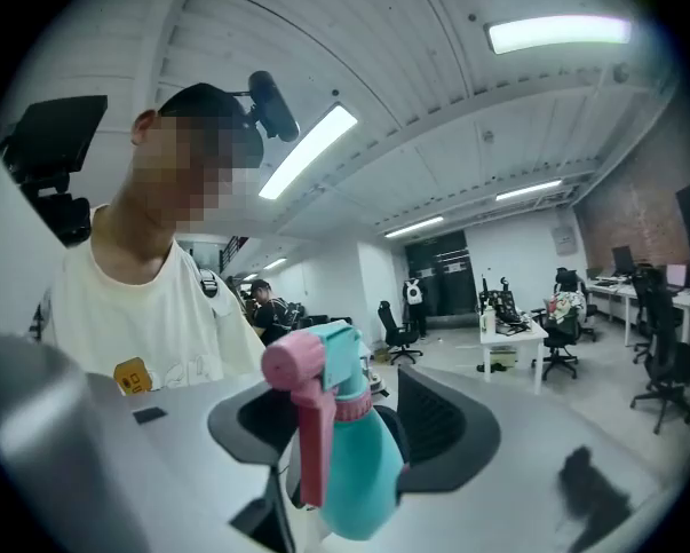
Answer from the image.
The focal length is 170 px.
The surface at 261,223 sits 9.1 feet from the camera.
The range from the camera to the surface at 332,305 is 12.5 feet.
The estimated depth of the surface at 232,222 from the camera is 8.4 feet.
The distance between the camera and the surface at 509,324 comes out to 3.9 feet.
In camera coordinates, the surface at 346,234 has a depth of 11.6 feet.
